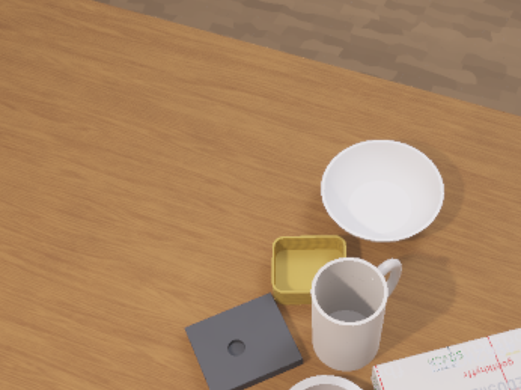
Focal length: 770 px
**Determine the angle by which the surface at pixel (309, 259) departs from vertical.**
90°

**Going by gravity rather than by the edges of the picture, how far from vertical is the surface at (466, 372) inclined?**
90°

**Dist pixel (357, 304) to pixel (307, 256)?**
8 cm

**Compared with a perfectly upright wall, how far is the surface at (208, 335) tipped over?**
90°

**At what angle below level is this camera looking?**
56°

